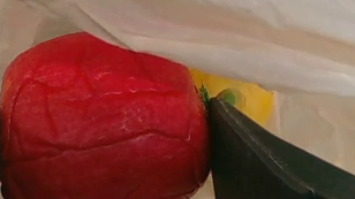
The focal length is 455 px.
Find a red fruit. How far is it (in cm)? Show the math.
Position in the image: (101, 152)
Endpoints: (1, 138), (209, 134)
Size in the image = √((209 − 1)² + (138 − 134)²) = 208 px
Actual size ≈ 5.9 cm
Depth = focal length × actual size / size in the image = 455 × 5.9 / 208 = 12.9 cm
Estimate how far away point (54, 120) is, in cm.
12.2
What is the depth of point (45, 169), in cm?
12.0
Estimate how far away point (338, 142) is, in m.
0.20
